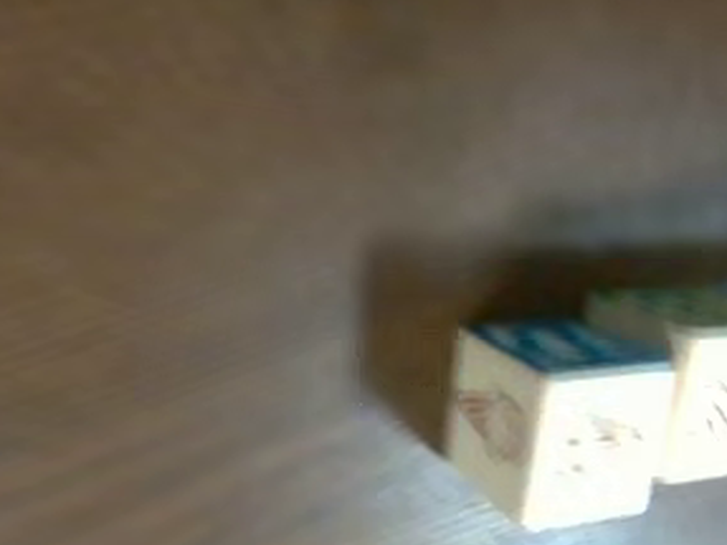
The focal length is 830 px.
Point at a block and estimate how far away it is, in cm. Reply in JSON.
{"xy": [563, 391], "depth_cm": 14.7}
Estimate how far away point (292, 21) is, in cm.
13.8
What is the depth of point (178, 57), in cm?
13.4
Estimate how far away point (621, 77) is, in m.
0.162
